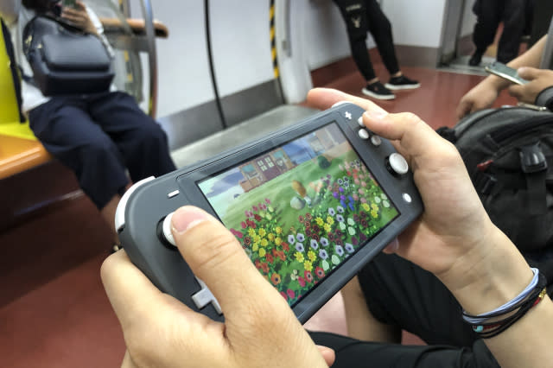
Let me know the length of the gray handbag. Use m.

0.29

How far from the camera would you say the black trousers near 103,142 is? Use m.

1.33

Depth to the smartphone in hand near 505,72, please. Use m.

1.19

